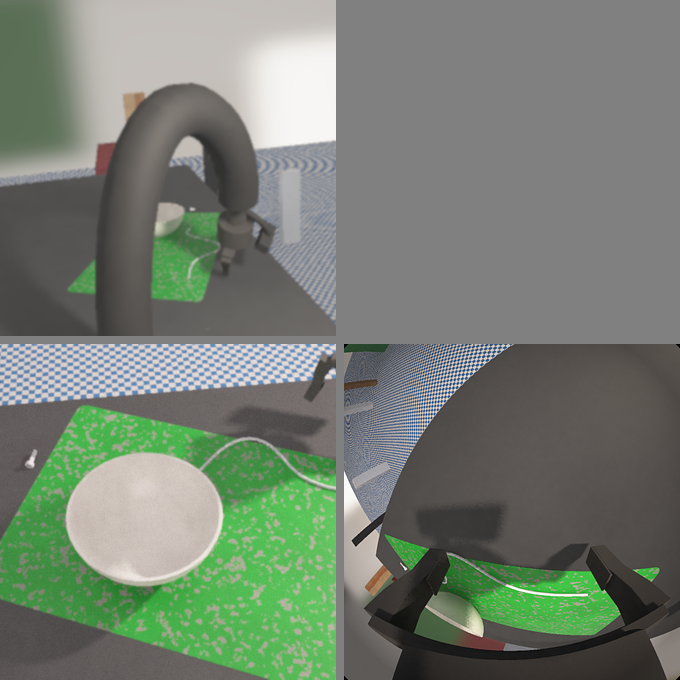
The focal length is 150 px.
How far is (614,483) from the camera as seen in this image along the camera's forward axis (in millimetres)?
66

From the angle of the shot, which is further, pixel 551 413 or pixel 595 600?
pixel 595 600

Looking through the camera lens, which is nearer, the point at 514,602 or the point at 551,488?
the point at 551,488

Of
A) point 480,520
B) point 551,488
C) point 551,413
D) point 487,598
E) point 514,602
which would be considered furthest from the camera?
point 487,598

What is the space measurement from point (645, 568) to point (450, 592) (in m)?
0.331

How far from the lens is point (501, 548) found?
123 mm

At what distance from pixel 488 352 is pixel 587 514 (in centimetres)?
109.4

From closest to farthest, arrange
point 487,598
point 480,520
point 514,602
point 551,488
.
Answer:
point 551,488
point 480,520
point 514,602
point 487,598

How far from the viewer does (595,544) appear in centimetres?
9.1

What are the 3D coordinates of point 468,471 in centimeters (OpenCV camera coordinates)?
(-2.9, -2.7, 9.1)

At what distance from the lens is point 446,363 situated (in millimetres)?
575

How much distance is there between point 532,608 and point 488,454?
8.21 inches

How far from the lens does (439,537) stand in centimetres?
14.8

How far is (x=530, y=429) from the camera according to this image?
66mm

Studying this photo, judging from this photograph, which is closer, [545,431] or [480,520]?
[545,431]

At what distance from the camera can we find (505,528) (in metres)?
0.108

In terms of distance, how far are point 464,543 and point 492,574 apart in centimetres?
4.9

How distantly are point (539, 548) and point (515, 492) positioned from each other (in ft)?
0.159

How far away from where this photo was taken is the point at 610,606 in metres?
0.133

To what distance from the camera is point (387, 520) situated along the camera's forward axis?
187mm

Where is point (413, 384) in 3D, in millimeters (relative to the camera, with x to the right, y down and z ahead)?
(-841, -1094, 692)

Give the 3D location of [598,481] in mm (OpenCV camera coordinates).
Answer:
(48, -17, 70)

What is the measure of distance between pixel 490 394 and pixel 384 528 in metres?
0.306
